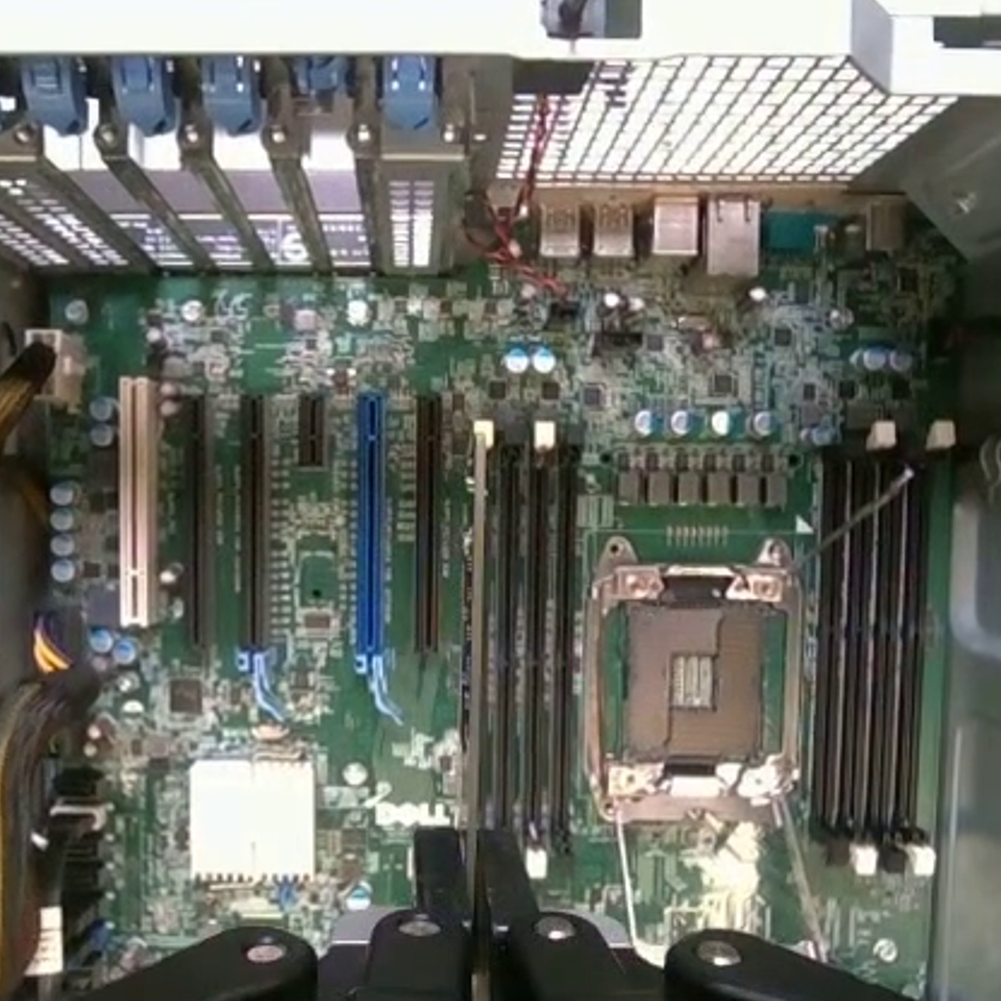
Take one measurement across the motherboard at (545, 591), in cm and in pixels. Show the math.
True size ≈ 31.6 cm
Edges: (51, 577), (943, 604)
Size in pixels = √((943 - 51)² + (604 - 577)²) = 892 px
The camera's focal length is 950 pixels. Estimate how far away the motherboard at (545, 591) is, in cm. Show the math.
Distance = focal length × true size / size in pixels = 950 × 31.6 / 892 = 33.7 cm
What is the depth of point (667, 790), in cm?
33.7
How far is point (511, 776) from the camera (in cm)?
33.8
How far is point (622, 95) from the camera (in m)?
0.230
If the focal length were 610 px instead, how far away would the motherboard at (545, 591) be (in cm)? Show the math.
Distance = focal length × true size / size in pixels = 610 × 31.6 / 892 = 21.6 cm
